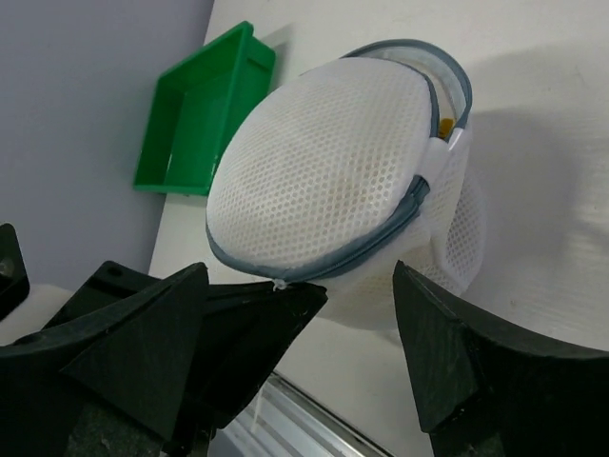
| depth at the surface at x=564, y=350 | 0.066 m |
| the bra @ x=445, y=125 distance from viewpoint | 0.187 m |
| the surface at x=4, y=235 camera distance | 0.175 m |
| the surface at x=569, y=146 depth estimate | 0.238 m |
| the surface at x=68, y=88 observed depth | 0.685 m |
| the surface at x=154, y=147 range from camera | 0.775 m |
